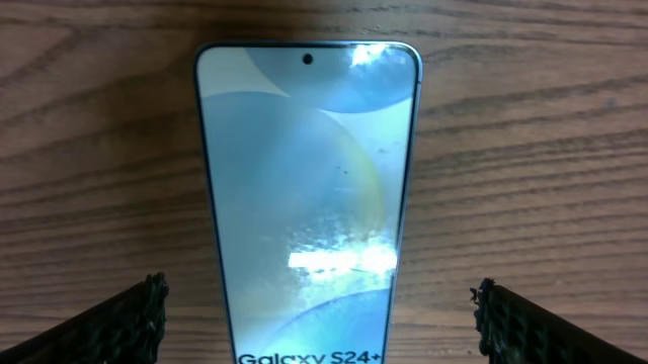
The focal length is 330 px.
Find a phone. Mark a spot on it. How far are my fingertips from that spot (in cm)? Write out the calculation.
Where the fingertips would meet: pixel (321, 298), depth ~ 9.5 cm
Phone: pixel (309, 104), depth ~ 11.3 cm
Forward = object depth - fingertip depth = 11.3 - 9.5 = 1.8 cm
Right of the fingertips ~ -0.4 cm
Down from the fingertips ~ -6.1 cm
Distance = sqrt(forward**2 + right**2 + down**2) = sqrt(1.8**2 + (-0.4)**2 + (-6.1)**2) = 6.4 cm
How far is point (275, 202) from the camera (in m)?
0.127
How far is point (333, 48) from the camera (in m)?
0.108
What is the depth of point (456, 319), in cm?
17.1
